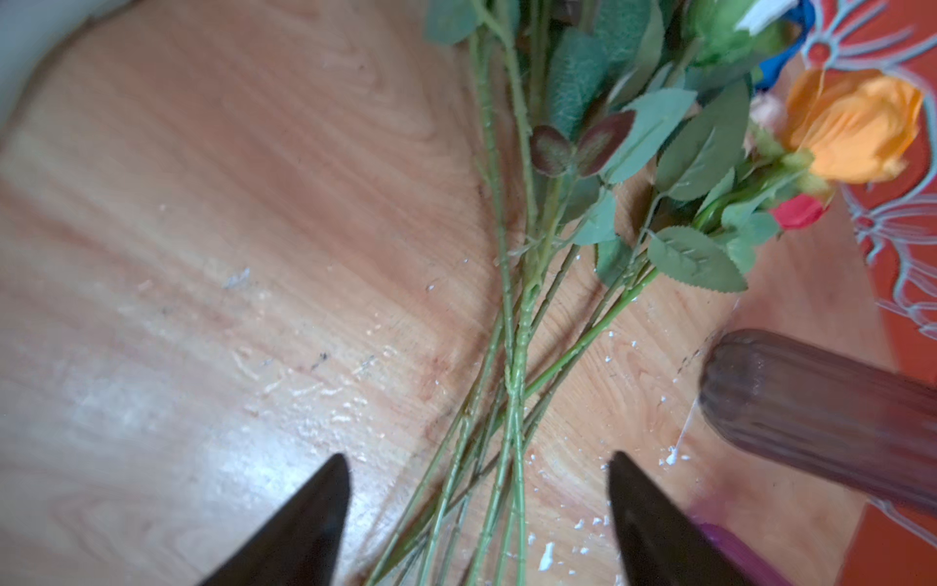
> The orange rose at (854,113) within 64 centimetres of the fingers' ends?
yes
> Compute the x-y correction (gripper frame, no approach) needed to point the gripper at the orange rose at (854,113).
22.5 centimetres to the right, then 8.4 centimetres up
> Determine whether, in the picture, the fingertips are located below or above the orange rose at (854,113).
below
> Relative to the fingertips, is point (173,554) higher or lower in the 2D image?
lower
